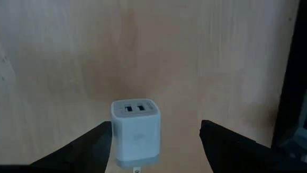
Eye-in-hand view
distance from camera to the white charger cube near (136, 133) (centimetres) = 11
